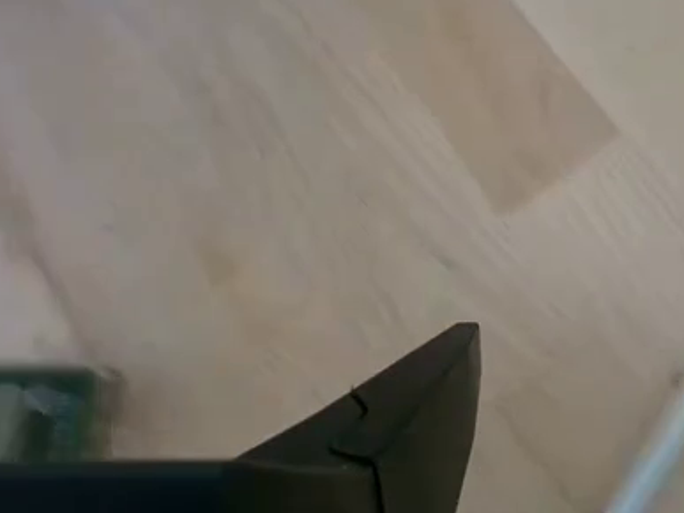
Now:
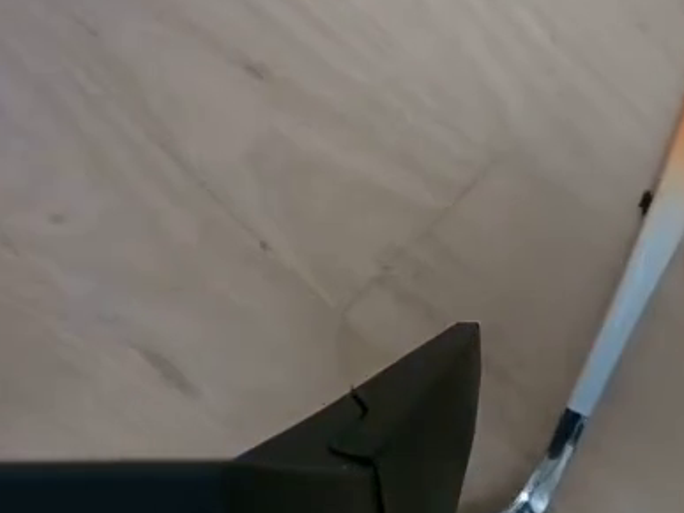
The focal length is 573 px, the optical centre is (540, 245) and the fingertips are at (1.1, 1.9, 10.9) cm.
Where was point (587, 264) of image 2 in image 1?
[630, 417]
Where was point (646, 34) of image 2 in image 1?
out of view
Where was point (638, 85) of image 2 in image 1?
[683, 302]
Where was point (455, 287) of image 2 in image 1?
[545, 420]
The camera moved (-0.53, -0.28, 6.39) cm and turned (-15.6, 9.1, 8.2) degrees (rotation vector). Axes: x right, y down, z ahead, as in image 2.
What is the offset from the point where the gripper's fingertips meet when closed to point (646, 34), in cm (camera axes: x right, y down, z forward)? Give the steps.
Match in image 1: out of view, so can't triangulate
Depth: about 11.7 cm
Right of the camera = (x - centre x) * depth / focal length = (646 - 540) * 11.7 / 573 = 2.2 cm
Down from the camera = (y - centre y) * depth / focal length = (34 - 245) * 11.7 / 573 = -4.3 cm
Offset = (right, down, depth) - fingertips = (2.2, -4.3, 11.7) - (1.1, 1.9, 10.9) = (1.1, -6.2, 0.8) cm
Is that point where the fingertips would close? no
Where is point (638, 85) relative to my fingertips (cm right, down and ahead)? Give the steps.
Match in image 1: (683, 302)
Lens distortion: small
With the camera's turn undone = (683, 302) rotated by (15.6, -9.1, -8.2) degrees = (586, 131)
Parallax in x = 586 - 638 = -52 px
Pixels from centre = 586 - 540 = 46 px
Depth = (focal length * move right - pixels from centre * move ahead) / parallax = (573 * (-0.53) - 46 * 6.39) / (-52) = (-303.69 - 293.94) / (-52) = -597.63 / (-52) = 11.5 cm
Right of the camera = (x - centre x) * depth / focal length = (638 - 540) * 11.5 / 573 = 2.0 cm
Down from the camera = (y - centre y) * depth / focal length = (85 - 245) * 11.5 / 573 = -3.2 cm
Offset = (right, down, depth) - fingertips = (2.0, -3.2, 11.5) - (1.1, 1.9, 10.9) = (0.9, -5.1, 0.6) cm
Is that point where the fingertips would close? no
